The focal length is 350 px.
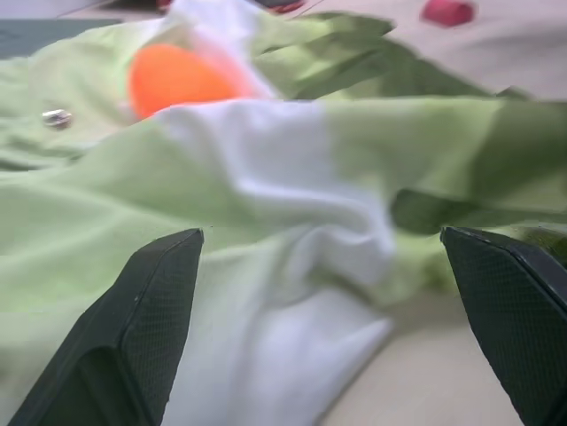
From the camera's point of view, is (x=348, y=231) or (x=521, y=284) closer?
(x=521, y=284)

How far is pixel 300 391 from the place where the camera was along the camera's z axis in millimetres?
135

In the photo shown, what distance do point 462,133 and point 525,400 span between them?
117 millimetres

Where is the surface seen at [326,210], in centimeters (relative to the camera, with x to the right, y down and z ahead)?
(1.7, -0.1, 14.2)

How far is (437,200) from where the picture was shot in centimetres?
15.7

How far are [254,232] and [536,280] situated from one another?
0.374 feet

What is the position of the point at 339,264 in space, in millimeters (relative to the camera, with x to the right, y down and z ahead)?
(23, 21, 145)

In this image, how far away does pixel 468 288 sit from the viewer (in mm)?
88

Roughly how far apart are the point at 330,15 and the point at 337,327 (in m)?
0.366

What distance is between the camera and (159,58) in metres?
0.227

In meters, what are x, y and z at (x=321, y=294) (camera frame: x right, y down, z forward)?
(0.017, 0.035, 0.156)

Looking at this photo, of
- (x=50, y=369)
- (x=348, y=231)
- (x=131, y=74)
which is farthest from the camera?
(x=131, y=74)

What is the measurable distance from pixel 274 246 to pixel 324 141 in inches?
1.95

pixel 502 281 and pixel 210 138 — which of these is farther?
pixel 210 138

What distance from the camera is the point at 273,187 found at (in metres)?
0.146

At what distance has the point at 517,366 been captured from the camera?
0.069 metres

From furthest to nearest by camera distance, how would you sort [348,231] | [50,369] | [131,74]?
1. [131,74]
2. [348,231]
3. [50,369]

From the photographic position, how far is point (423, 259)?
0.140 metres

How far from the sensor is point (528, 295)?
6.7 centimetres

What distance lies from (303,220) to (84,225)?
0.094 m

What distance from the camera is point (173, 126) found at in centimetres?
15.1

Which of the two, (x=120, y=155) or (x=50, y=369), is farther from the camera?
(x=120, y=155)

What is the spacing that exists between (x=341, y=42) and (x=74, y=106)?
0.766 feet
